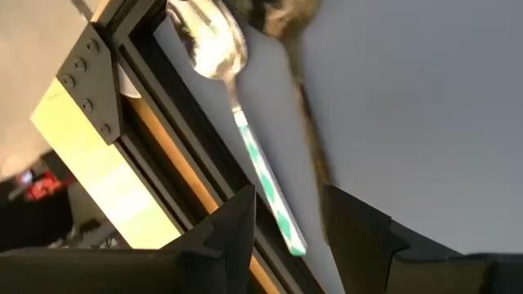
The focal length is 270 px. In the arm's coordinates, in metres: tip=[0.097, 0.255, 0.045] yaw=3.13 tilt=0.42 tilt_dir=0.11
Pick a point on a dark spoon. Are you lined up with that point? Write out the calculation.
Dark spoon: pixel (312, 140)
Going straight down, the gripper lands at: (317, 151)
Error right in the picture ≈ -0.003 m
Error up in the picture ≈ 0.007 m
Picture right, in the arm's axes = (cos(yaw), sin(yaw)) = (cos(3.13), sin(3.13)) = (-1.000, 0.012)
Picture up, in the arm's axes = (-sin(yaw), cos(yaw)) = (-0.012, -1.000)
Move = error right × picture right + error up × picture up = -0.003 × (-1.000, 0.012) + 0.007 × (-0.012, -1.000) = (0.003, -0.007) m
Target = tip + move = (0.097, 0.255) + (0.003, -0.007) = (0.100, 0.248) m
Length of the move = √(0.003² + (-0.007)²) = 0.008 m
Lined up (within 0.02 m)? 0.008 < 0.02, so yes
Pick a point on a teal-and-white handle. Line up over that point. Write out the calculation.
Teal-and-white handle: pixel (245, 140)
Going straight down, the gripper lands at: (317, 151)
Error right in the picture ≈ -0.042 m
Error up in the picture ≈ 0.005 m
Picture right, in the arm's axes = (cos(yaw), sin(yaw)) = (cos(3.13), sin(3.13)) = (-1.000, 0.012)
Picture up, in the arm's axes = (-sin(yaw), cos(yaw)) = (-0.012, -1.000)
Move = error right × picture right + error up × picture up = -0.042 × (-1.000, 0.012) + 0.005 × (-0.012, -1.000) = (0.042, -0.006) m
Target = tip + move = (0.097, 0.255) + (0.042, -0.006) = (0.139, 0.249) m
Length of the move = √(0.042² + (-0.006)²) = 0.042 m
Lined up already (within 0.02 m)? 0.042 ≥ 0.02, so no
